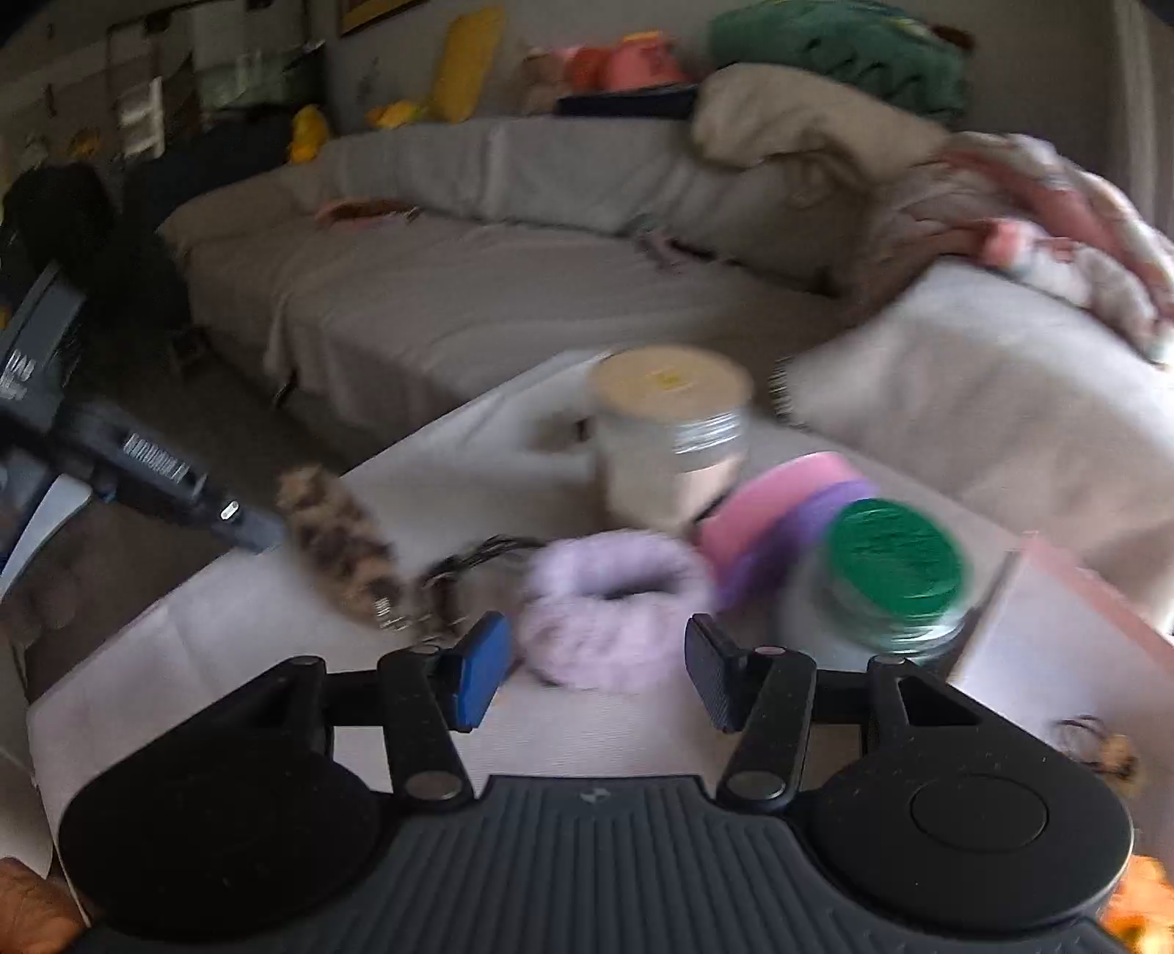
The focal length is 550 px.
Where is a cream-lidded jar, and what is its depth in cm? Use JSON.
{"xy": [672, 434], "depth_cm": 23.0}
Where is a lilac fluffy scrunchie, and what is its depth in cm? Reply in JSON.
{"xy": [610, 610], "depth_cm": 20.9}
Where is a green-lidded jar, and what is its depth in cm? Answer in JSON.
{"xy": [892, 573], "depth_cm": 18.4}
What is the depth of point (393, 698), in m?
0.075
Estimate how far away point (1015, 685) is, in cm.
21.9
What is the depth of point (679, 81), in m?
0.914
